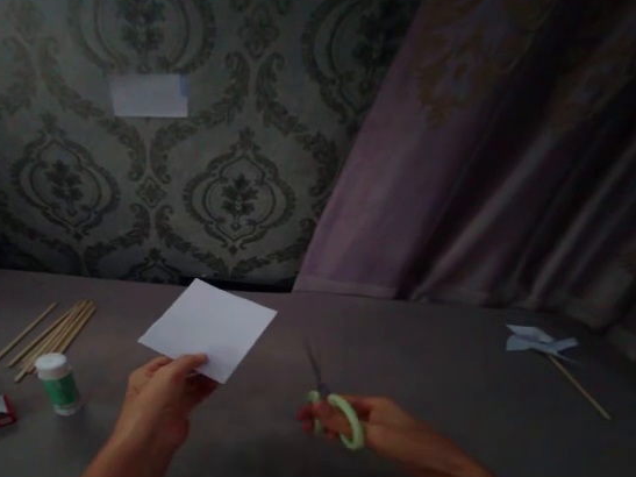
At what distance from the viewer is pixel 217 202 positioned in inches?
29.88

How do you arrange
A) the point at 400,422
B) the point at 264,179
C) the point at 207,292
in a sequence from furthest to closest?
the point at 264,179 → the point at 207,292 → the point at 400,422

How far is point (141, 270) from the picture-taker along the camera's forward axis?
83.1 centimetres

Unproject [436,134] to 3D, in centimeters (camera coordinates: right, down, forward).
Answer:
(15.3, -17.9, 62.9)

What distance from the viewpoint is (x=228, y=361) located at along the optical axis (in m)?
0.31

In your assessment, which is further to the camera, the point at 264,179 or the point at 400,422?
the point at 264,179

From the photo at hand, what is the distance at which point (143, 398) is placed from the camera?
231 mm

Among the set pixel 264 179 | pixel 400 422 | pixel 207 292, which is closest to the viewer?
pixel 400 422

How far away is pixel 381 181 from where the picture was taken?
0.68 metres

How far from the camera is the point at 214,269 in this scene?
2.742ft

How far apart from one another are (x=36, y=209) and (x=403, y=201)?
73.5 centimetres

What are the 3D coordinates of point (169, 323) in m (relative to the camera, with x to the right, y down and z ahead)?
(-0.141, 0.105, 0.325)

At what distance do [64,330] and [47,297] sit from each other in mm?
133

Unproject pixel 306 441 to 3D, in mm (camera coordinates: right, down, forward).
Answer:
(-7, 283, 352)

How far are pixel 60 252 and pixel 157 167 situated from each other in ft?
1.24

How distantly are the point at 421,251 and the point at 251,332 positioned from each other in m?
0.49

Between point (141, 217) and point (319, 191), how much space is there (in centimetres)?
36.9

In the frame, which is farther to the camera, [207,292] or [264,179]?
[264,179]

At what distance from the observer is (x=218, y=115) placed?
0.69 meters

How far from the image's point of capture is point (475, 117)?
621mm

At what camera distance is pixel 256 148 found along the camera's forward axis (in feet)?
2.37

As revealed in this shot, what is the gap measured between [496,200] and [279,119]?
39.5cm
